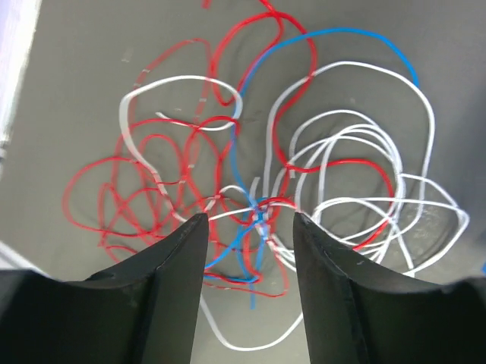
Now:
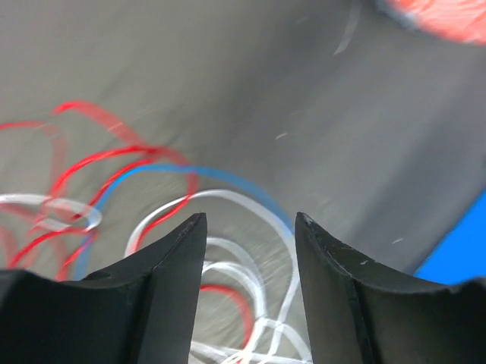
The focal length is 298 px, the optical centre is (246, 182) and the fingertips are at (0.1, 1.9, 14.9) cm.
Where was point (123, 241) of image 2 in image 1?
[262, 132]
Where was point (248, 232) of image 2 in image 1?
[375, 95]
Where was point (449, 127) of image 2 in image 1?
out of view
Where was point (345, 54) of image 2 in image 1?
out of view
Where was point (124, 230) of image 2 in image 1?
[262, 121]
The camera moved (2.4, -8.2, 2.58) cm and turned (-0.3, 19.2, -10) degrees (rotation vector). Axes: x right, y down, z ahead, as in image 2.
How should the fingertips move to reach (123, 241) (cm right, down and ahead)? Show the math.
Match in image 1: (262, 132)
Lens distortion: small
Without the rotation = (262, 132) rotated by (0.3, -19.2, 10) degrees = (169, 123)
Parallax in y = 123 − 241 = -118 px
Pixels from centre = 123 − 182 = -59 px
Depth = (focal length × move down − pixels from centre × move ahead) / parallax = (298 × (-8.2) − (-59) × 2.58) / (-118) = (-2443.6 − (-152.22)) / (-118) = -2291.38 / (-118) = 19.4 cm
Right of the camera = (x − centre x) × depth / focal length = (123 − 246) × 19.4 / 298 = -8.0 cm
Down from the camera = (y − centre y) × depth / focal length = (241 − 182) × 19.4 / 298 = 3.8 cm
From the fingertips = (right, down, depth) − fingertips = (-8.0, 3.8, 19.4) − (0.1, 1.9, 14.9) = (-8.1, 1.9, 4.5) cm
Between the fingers? no
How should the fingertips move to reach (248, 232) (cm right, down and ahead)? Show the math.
Match in image 1: (375, 95)
Lens distortion: small
Without the rotation = (375, 95) rotated by (0.3, -19.2, 10) degrees = (280, 114)
Parallax in y = 114 − 232 = -118 px
Pixels from centre = 114 − 182 = -68 px
Depth = (focal length × move down − pixels from centre × move ahead) / parallax = (298 × (-8.2) − (-68) × 2.58) / (-118) = (-2443.6 − (-175.44)) / (-118) = -2268.16 / (-118) = 19.2 cm
Right of the camera = (x − centre x) × depth / focal length = (248 − 246) × 19.2 / 298 = 0.1 cm
Down from the camera = (y − centre y) × depth / focal length = (232 − 182) × 19.2 / 298 = 3.2 cm
From the fingertips = (right, down, depth) − fingertips = (0.1, 3.2, 19.2) − (0.1, 1.9, 14.9) = (0.0, 1.3, 4.3) cm
Between the fingers? no
